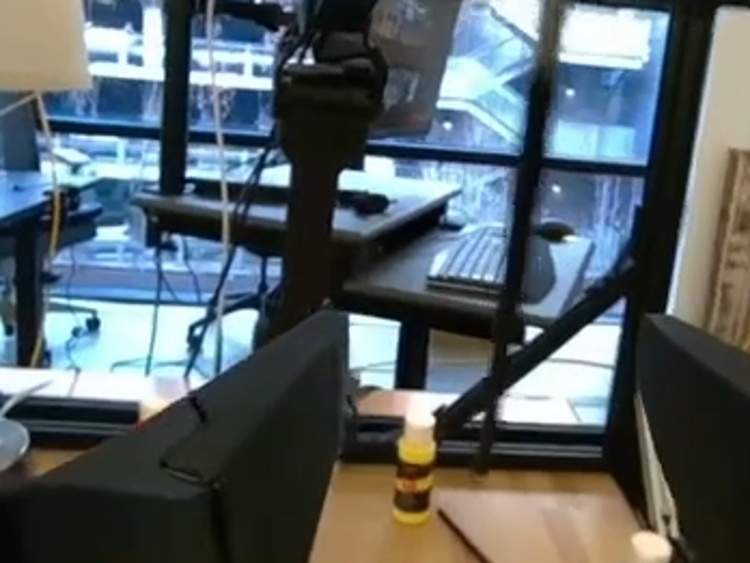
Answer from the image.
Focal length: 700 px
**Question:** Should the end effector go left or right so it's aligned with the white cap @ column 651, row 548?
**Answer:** Right.

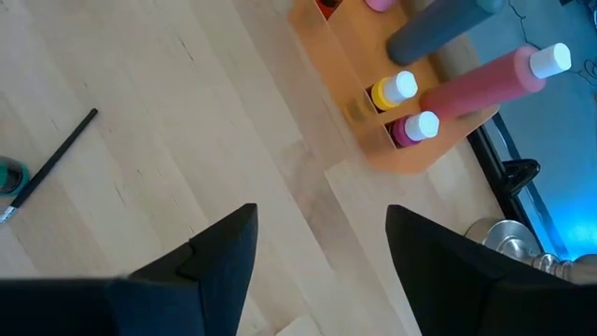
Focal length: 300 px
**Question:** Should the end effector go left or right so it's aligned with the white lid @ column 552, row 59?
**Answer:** Right.

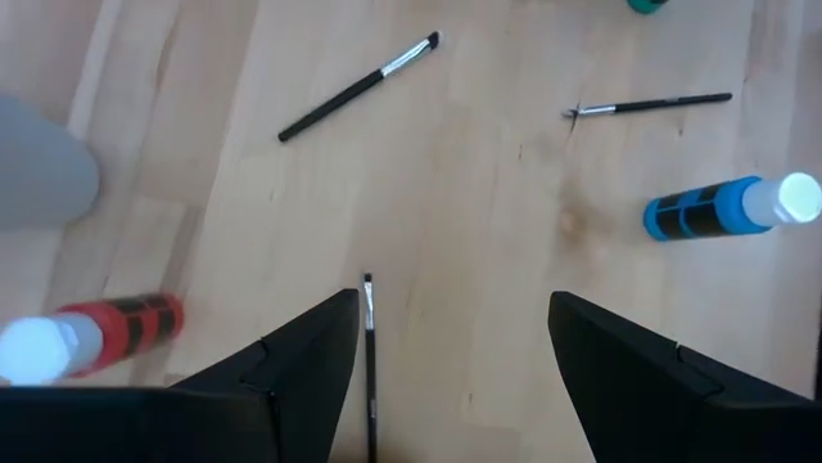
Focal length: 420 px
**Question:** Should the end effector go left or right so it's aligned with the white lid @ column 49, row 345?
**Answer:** Left.

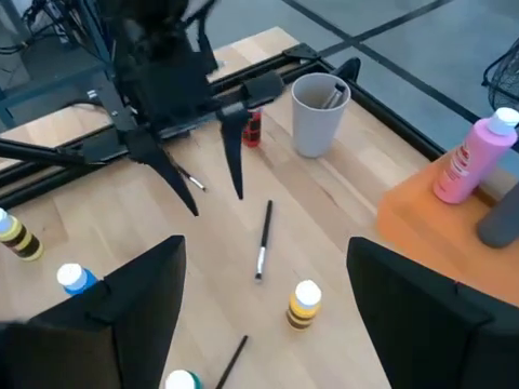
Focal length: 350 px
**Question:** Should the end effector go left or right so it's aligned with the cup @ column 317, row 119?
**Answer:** Right.

